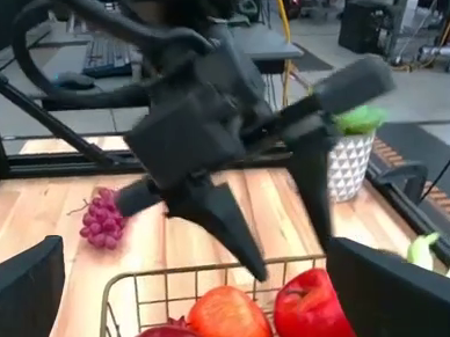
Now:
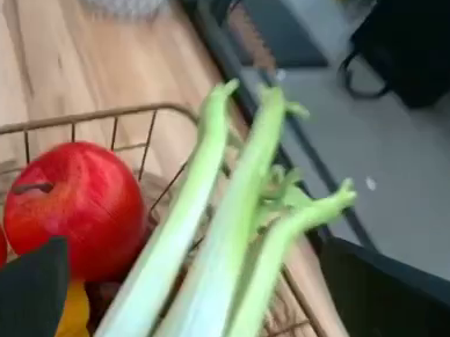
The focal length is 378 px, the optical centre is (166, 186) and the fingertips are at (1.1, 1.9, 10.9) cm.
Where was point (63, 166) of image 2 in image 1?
[312, 280]
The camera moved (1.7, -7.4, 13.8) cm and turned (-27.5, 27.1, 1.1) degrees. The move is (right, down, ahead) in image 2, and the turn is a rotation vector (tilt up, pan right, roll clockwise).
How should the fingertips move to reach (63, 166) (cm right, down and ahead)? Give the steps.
Same point in image 1: (312, 280)
Lens distortion: small
With the camera's turn undone = (312, 280) rotated by (27.5, -27.1, -1.1) degrees = (123, 90)
Shift in y = 90 - 166 = -76 px
Pixels from centre = 90 - 186 = -96 px
Depth = (focal length · move down - pixels from centre · move ahead) / shift = (378 · (-7.4) - (-96) · 13.8) / (-76) = (-2797.2 - (-1324.8)) / (-76) = -1472.4 / (-76) = 19.4 cm
Right of the camera = (x - centre x) · depth / focal length = (63 - 166) · 19.4 / 378 = -5.3 cm
Down from the camera = (y - centre y) · depth / focal length = (166 - 186) · 19.4 / 378 = -1.0 cm
Offset = (right, down, depth) - fingertips = (-5.3, -1.0, 19.4) - (1.1, 1.9, 10.9) = (-6.4, -2.9, 8.5) cm
Between the fingers? no
